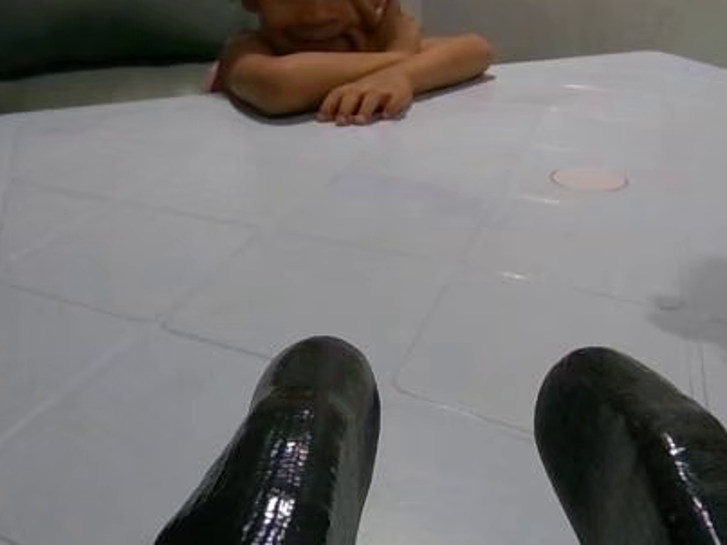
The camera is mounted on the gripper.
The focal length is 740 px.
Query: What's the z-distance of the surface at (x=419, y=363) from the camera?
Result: 282 mm
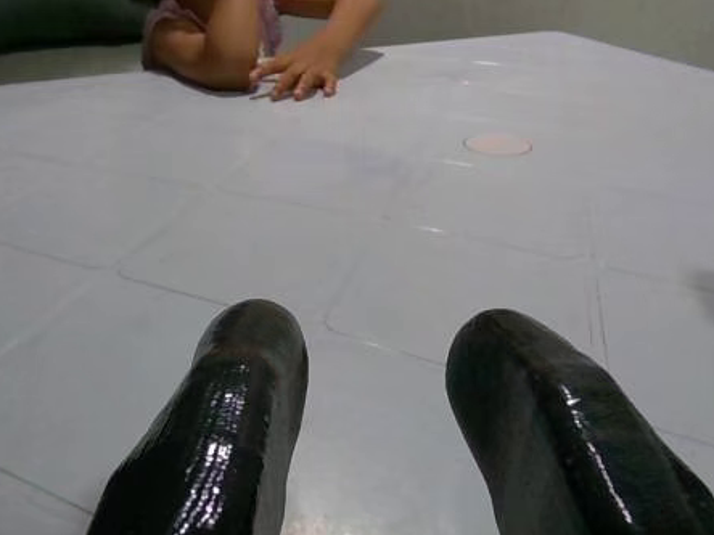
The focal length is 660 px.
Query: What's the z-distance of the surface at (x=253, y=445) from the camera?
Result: 63 mm
